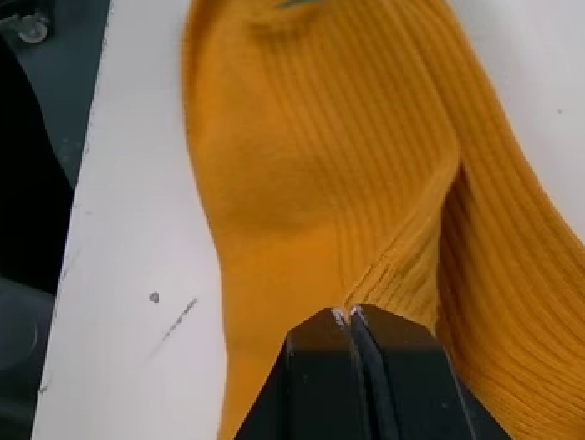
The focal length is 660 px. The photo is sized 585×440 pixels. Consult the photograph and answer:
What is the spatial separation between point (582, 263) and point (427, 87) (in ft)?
0.205

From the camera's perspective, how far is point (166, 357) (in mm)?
183

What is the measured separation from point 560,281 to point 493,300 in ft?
0.052

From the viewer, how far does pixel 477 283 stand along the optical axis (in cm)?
16.0

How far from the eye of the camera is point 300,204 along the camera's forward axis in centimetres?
18.8

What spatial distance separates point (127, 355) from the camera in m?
0.186

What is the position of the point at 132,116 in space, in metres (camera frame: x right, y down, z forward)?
(-0.060, -0.039, 0.249)

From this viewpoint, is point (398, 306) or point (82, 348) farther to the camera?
point (82, 348)

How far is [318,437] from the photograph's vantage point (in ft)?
0.207

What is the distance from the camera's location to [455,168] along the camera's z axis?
0.170 meters

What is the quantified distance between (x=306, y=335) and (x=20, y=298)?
0.322m

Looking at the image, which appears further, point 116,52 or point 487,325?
point 116,52

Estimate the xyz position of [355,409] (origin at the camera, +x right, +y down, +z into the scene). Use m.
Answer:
(0.006, 0.020, 0.067)

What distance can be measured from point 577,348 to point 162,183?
5.55 inches

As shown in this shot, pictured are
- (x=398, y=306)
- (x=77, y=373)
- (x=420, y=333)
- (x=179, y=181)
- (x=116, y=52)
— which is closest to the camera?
(x=420, y=333)

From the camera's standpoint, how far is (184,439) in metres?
0.167

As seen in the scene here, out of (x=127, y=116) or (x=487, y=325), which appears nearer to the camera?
(x=487, y=325)

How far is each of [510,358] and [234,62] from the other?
13.2 centimetres

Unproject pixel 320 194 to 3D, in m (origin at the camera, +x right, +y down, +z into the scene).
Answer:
(0.008, -0.007, 0.187)

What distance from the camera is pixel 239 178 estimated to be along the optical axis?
0.648 feet

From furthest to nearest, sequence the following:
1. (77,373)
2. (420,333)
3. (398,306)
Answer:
(77,373), (398,306), (420,333)

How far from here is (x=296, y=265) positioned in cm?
17.8

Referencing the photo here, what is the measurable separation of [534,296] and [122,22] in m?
0.215
